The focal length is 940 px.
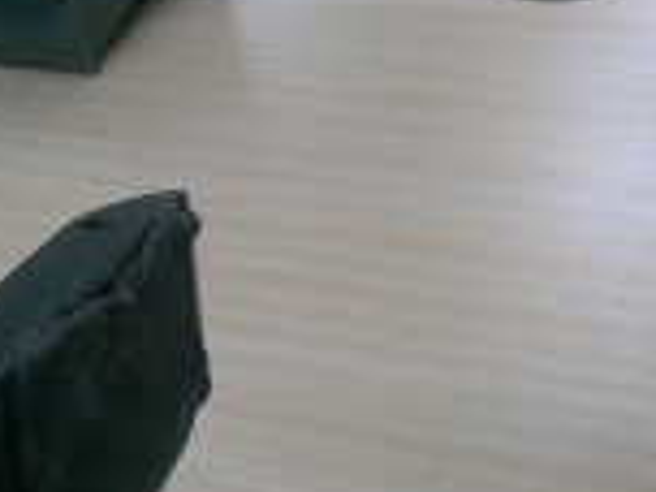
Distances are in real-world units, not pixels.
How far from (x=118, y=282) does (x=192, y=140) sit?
0.720ft

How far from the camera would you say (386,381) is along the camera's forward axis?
0.208 m

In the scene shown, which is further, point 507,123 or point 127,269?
point 507,123

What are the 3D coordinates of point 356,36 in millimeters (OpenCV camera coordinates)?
(11, -75, 335)

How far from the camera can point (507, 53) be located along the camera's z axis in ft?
1.020

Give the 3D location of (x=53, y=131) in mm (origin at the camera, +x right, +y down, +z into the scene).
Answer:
(-85, -37, 312)

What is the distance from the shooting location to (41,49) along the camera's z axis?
34.0 cm

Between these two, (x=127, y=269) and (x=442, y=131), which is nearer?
(x=127, y=269)

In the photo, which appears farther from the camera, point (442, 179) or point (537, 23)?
point (537, 23)

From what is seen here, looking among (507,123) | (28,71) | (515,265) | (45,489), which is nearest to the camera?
(45,489)

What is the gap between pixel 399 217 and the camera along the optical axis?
0.824ft

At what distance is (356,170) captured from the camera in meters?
0.270

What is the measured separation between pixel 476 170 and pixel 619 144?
4.2cm

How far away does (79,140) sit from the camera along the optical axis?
1.006 ft

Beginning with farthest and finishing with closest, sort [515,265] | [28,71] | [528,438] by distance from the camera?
[28,71] → [515,265] → [528,438]

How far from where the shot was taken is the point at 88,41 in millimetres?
334

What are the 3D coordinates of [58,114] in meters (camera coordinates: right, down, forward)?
(-0.086, -0.044, 0.320)

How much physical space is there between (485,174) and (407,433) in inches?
3.57

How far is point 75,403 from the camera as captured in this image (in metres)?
0.074

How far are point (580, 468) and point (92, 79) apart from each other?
225 mm

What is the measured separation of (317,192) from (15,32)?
0.472 ft

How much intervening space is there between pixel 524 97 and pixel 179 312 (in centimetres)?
21.6

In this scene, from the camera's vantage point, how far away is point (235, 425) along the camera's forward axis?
0.207 meters
